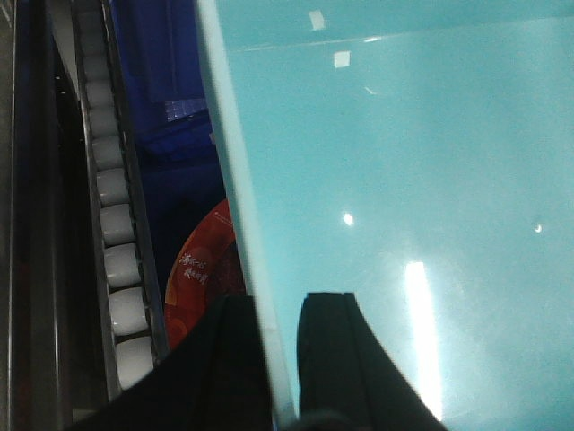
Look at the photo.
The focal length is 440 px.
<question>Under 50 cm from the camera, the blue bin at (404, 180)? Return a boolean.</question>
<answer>true</answer>
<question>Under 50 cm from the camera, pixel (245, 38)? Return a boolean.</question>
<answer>true</answer>
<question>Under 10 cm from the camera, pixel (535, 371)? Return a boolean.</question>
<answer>false</answer>
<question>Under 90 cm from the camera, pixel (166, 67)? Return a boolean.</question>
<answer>true</answer>
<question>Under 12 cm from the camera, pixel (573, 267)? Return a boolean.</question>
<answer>false</answer>
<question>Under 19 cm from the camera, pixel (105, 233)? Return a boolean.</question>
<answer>false</answer>
